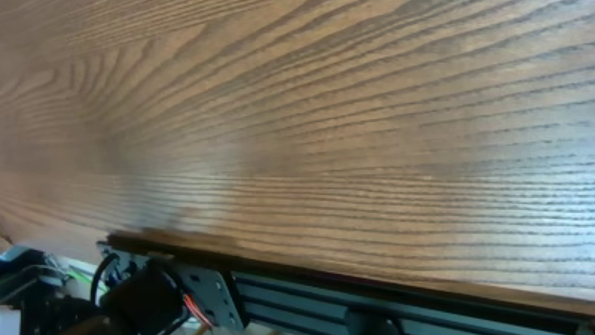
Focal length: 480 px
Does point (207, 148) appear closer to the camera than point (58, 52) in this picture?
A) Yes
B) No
A
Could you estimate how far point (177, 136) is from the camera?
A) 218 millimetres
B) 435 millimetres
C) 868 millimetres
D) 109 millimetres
B
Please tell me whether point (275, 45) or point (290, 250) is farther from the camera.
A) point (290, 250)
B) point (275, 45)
A
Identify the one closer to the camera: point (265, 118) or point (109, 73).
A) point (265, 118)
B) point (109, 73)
A
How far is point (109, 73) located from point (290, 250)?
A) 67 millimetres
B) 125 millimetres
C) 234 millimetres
C
